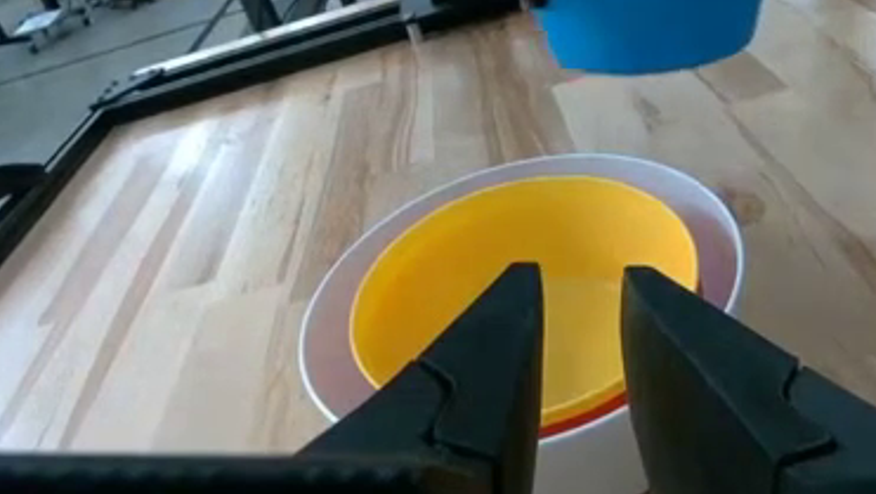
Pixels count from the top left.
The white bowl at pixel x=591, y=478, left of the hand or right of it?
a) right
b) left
a
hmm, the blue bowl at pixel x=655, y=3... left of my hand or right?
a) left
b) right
b
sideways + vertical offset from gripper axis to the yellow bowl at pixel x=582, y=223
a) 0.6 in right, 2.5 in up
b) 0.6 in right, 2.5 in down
b
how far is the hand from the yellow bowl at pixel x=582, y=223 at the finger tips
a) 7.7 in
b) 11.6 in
a
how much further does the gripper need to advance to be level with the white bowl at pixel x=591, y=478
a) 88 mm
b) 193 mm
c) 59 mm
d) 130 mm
a
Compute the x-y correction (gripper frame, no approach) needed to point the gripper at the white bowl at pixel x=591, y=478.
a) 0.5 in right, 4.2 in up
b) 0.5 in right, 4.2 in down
b
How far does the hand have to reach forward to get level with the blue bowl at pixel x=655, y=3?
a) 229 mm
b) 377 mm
a
